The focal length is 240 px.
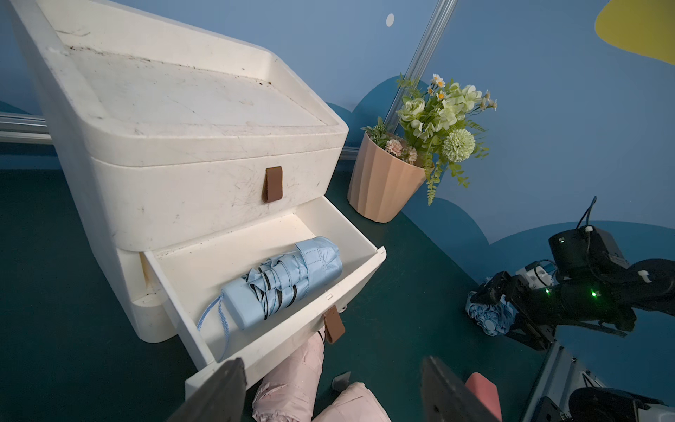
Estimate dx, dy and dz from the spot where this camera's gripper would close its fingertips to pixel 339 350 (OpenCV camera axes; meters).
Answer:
(0.009, 0.123, 0.255)

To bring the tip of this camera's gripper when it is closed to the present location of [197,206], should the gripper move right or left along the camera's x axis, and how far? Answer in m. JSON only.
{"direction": "left", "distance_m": 0.121}

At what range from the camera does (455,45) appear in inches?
24.41

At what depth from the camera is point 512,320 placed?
0.44 metres

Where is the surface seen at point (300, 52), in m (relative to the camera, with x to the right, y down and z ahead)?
(-0.073, -0.354, 0.516)

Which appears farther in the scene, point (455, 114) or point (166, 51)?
point (455, 114)

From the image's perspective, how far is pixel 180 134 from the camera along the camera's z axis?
16.5 centimetres

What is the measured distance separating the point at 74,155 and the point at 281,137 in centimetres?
15.2

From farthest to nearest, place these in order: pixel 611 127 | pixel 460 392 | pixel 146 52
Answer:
1. pixel 611 127
2. pixel 146 52
3. pixel 460 392

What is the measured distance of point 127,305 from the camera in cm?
25.4

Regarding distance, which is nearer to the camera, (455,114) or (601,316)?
(601,316)

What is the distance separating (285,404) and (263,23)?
22.67 inches

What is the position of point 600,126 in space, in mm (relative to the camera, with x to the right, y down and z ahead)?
(533, -186, 472)

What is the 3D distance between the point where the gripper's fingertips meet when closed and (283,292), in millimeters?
181

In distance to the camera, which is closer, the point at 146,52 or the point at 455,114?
the point at 146,52

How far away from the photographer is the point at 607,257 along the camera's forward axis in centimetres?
32.5

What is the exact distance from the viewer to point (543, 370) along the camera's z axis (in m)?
0.47

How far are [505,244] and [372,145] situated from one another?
1.407 feet

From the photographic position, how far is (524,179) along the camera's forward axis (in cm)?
56.8

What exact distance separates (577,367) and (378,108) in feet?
2.56

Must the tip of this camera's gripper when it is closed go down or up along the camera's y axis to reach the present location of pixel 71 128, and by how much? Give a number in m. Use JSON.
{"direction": "up", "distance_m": 0.108}

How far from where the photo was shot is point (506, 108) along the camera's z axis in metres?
0.57

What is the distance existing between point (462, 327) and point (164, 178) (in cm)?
53.2

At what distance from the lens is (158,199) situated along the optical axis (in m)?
0.18

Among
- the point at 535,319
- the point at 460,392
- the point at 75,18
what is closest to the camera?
the point at 460,392

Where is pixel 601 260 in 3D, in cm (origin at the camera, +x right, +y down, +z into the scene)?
(37.5, 4.5, 32.9)

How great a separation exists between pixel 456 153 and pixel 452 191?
21.6cm
